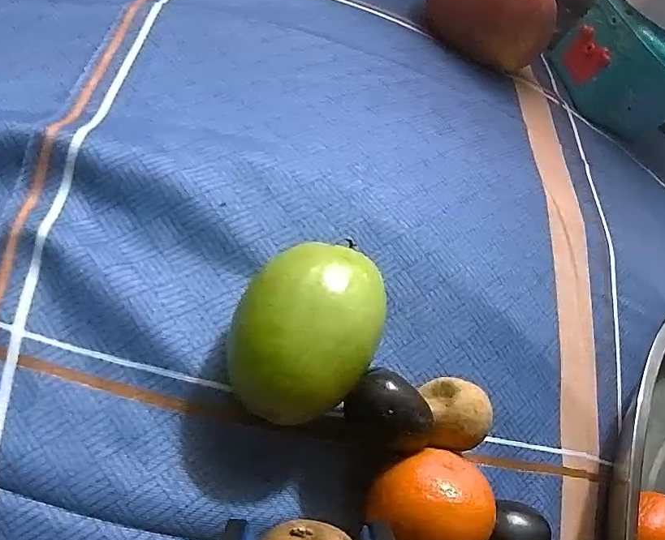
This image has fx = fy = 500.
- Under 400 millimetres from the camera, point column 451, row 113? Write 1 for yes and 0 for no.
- 1
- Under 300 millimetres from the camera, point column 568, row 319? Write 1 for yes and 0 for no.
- 1
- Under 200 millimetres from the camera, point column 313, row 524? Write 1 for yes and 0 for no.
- 1
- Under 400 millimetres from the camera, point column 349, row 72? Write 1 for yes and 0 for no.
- 1
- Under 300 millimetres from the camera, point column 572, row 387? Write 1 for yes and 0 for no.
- 1
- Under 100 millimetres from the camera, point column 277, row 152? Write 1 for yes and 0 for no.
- 0
